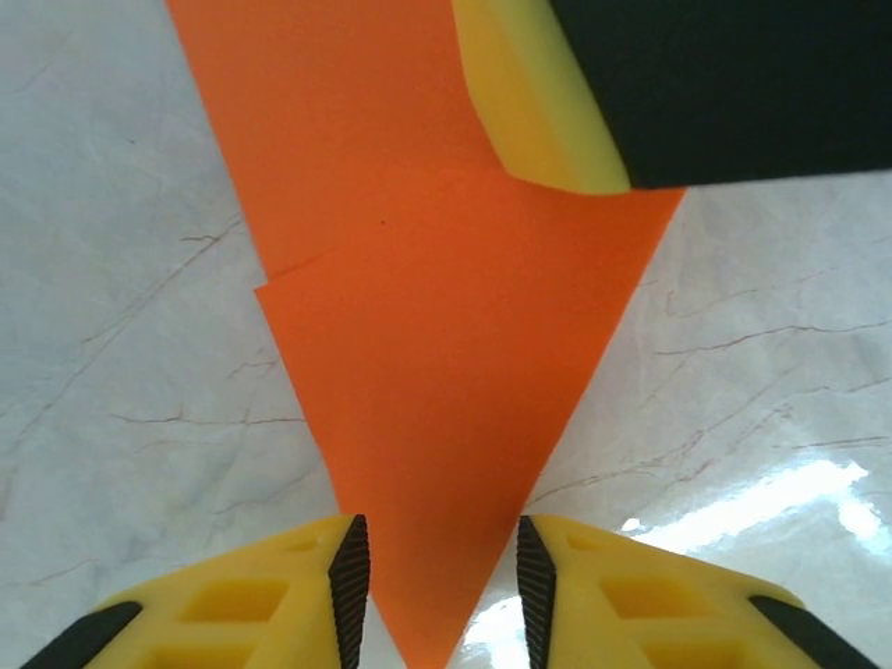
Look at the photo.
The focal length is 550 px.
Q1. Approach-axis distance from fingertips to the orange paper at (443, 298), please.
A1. Roughly 3.7 centimeters.

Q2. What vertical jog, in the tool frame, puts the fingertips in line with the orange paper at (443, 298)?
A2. Up by 3.0 centimeters.

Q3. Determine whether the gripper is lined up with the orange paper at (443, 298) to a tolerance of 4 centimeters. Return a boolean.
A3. True

